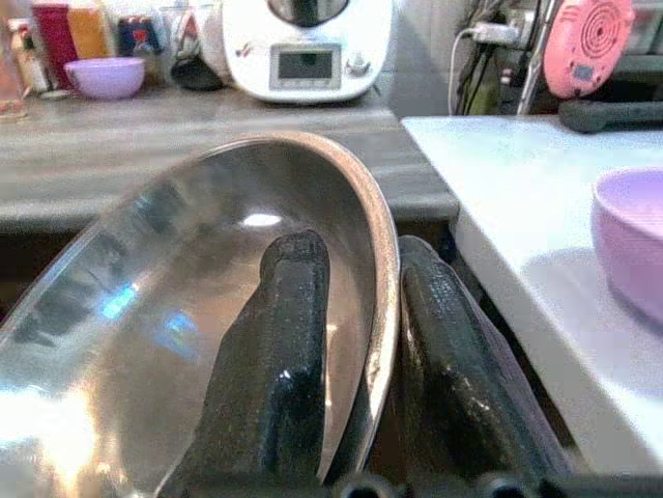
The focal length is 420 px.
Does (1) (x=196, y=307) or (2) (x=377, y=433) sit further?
(1) (x=196, y=307)

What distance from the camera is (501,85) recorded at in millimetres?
706

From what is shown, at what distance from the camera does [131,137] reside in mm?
567

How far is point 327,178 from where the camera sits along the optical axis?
0.132m

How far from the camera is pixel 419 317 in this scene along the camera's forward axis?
0.228ft

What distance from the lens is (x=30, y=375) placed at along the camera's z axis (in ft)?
0.527

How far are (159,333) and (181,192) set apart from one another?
62mm

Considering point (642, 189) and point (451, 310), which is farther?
point (642, 189)

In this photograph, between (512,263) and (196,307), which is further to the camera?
(512,263)

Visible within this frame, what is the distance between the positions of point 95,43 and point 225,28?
12.87 inches

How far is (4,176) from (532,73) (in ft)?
2.325

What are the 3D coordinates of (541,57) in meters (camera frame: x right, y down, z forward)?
(0.306, -0.274, 0.615)

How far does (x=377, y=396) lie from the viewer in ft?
0.221

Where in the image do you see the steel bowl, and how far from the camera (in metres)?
(165, 310), 0.184 metres

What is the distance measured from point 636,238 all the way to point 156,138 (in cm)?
54.3

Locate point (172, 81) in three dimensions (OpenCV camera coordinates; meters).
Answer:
(-0.349, -0.355, 0.911)

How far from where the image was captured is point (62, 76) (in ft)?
2.808

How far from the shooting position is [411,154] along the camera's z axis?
492 mm
